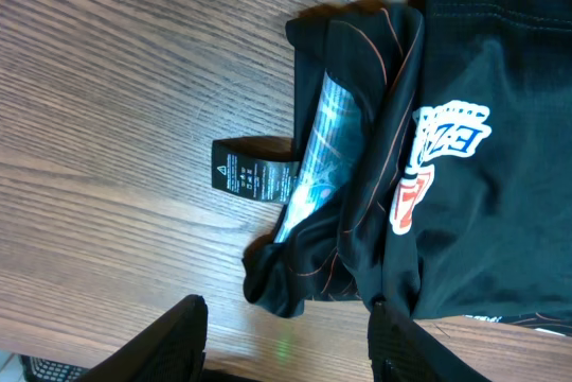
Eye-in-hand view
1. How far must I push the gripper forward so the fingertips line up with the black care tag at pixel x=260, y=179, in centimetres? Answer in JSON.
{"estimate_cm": 9.1}
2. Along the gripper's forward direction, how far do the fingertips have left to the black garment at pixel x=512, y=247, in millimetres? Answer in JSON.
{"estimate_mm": 78}
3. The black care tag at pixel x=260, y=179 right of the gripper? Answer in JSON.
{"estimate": false}
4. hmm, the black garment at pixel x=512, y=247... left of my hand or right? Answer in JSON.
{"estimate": "right"}
